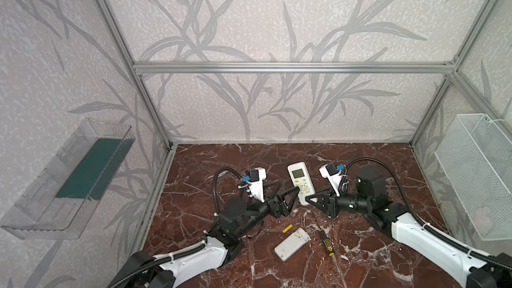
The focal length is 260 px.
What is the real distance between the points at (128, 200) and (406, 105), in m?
1.212
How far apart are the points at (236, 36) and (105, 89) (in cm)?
47.3
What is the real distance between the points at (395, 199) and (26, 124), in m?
1.164
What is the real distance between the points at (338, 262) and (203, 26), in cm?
92.6
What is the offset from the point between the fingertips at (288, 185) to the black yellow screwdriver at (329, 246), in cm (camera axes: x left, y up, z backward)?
-14.4, -21.9, -12.0
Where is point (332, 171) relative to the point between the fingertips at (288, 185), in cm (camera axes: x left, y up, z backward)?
-11.7, 4.5, 6.1
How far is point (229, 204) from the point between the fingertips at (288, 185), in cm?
21.0
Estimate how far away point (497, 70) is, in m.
0.819
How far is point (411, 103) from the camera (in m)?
1.135
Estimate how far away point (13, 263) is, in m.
0.564
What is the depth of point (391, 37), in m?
0.913
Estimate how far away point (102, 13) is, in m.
0.805
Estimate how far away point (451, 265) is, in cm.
47.9
